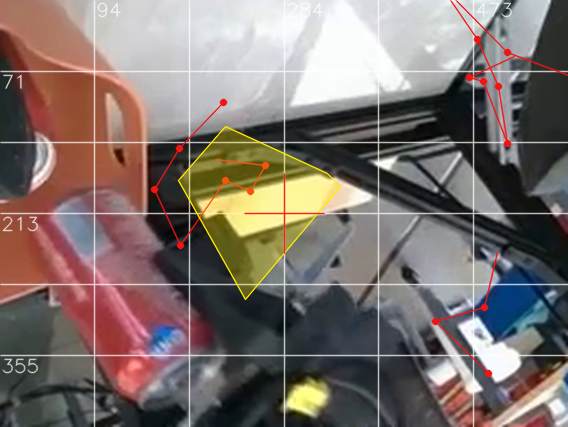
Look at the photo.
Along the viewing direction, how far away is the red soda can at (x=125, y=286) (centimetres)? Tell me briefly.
35.7 centimeters or so.
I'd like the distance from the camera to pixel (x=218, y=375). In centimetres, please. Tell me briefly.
I'd say 36.5 centimeters.
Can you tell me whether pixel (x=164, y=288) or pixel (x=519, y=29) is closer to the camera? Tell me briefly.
Pixel (x=164, y=288), it seems.
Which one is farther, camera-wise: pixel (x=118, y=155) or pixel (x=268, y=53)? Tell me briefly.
My answer is pixel (x=268, y=53).
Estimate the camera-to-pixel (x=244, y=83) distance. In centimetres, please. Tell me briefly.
About 63.5 centimeters from the camera.
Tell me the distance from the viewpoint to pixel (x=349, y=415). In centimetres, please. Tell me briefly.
I'd estimate 36.7 centimeters.
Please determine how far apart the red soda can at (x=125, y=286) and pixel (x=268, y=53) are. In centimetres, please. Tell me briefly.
It's about 31.9 centimeters.
